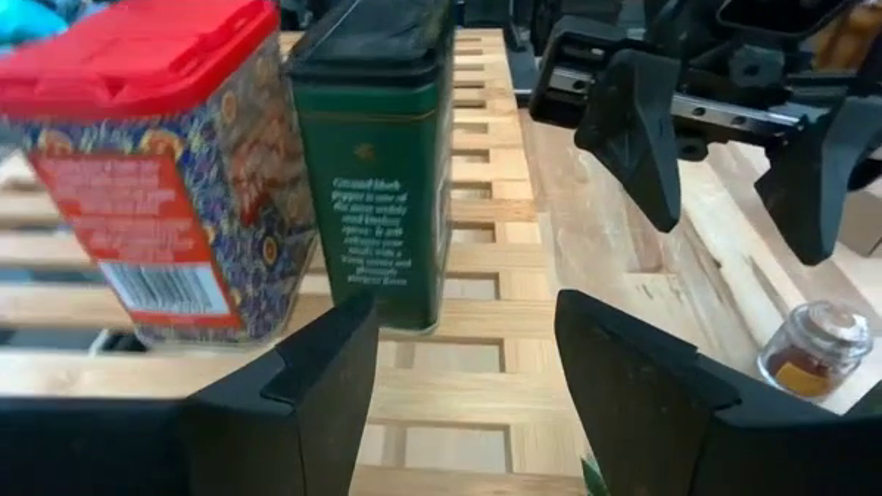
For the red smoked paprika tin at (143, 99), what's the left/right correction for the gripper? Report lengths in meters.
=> left 0.06
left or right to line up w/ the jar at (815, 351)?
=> right
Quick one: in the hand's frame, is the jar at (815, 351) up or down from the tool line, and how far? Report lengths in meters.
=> down 0.10
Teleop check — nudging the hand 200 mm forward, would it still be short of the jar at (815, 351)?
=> no
